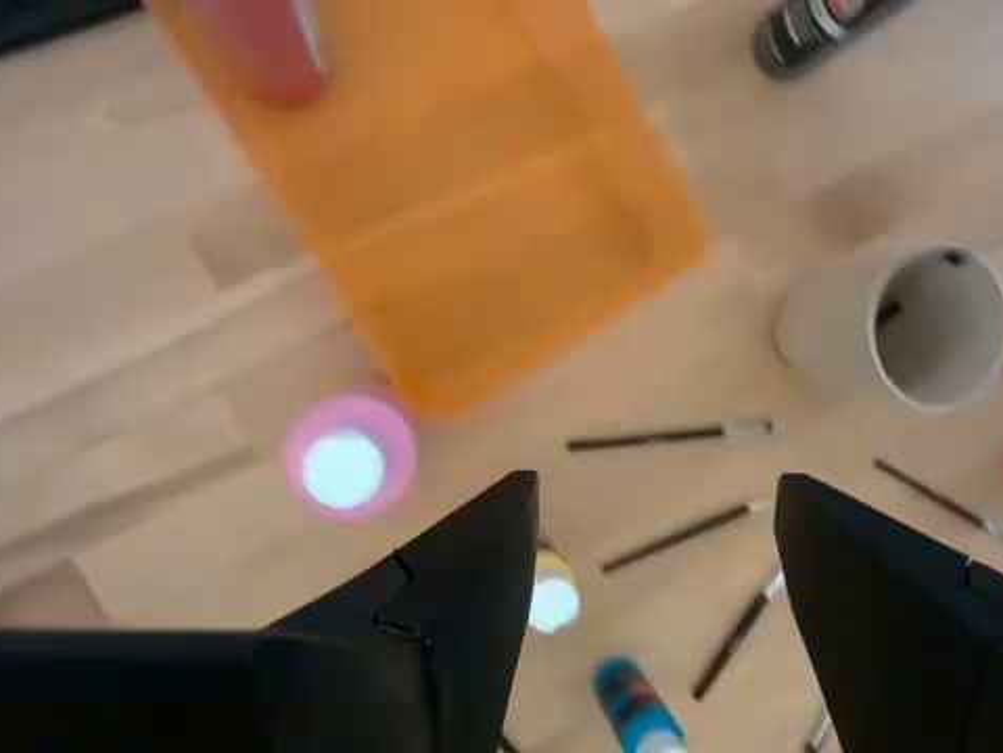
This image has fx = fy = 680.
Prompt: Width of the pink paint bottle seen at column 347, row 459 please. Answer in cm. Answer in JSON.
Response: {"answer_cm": 4.9}

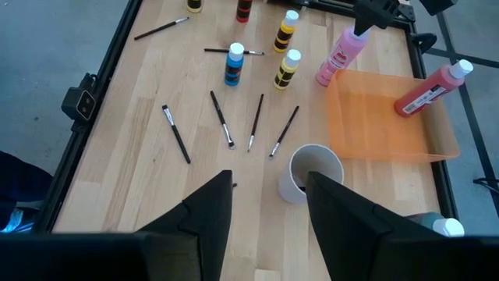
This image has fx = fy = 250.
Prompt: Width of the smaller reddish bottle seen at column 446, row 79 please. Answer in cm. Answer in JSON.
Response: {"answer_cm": 4.6}

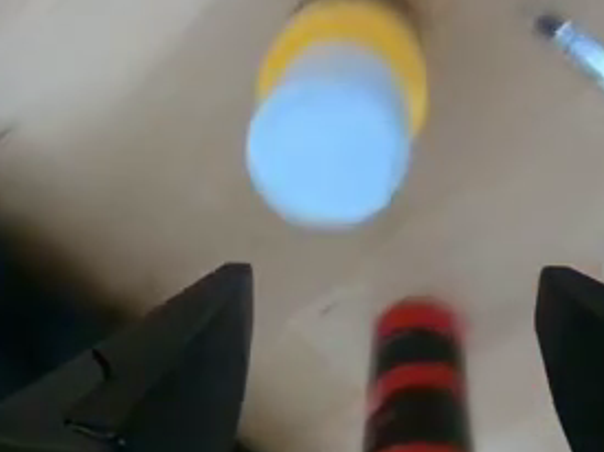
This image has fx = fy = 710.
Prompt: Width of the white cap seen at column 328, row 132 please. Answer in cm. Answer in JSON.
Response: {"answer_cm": 2.6}

